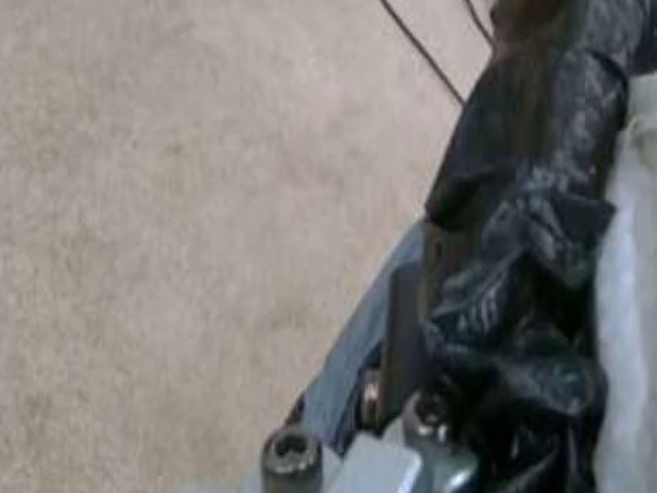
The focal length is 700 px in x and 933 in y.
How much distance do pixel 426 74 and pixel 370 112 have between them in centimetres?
17.0

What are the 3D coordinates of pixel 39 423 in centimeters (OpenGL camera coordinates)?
(-21.1, -9.9, -56.2)

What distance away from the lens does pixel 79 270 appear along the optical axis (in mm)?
644

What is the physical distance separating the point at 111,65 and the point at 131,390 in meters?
0.300

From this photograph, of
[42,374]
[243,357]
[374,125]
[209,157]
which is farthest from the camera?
[374,125]

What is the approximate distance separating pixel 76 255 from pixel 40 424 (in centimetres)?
12.9

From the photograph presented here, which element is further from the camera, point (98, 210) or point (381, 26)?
point (381, 26)

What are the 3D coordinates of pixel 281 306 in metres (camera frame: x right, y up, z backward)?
(-0.043, -0.046, -0.724)

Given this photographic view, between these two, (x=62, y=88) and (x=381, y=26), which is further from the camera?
(x=381, y=26)

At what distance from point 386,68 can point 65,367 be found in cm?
60.0

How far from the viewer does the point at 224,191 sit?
769 mm

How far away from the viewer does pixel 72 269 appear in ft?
2.102

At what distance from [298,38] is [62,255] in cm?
44.0

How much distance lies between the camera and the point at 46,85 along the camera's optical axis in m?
0.732

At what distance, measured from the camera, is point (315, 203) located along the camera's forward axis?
0.824 metres

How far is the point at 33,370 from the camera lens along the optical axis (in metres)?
0.582

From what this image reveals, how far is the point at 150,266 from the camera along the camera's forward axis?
2.223 feet

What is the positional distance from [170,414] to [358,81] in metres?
0.502

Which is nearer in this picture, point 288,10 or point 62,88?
point 62,88

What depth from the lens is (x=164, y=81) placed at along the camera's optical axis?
0.812m

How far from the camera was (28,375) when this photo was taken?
577 millimetres

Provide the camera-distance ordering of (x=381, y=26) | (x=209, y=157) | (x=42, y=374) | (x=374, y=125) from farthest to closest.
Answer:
1. (x=381, y=26)
2. (x=374, y=125)
3. (x=209, y=157)
4. (x=42, y=374)

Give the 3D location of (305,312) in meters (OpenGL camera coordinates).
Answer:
(-0.019, -0.051, -0.734)
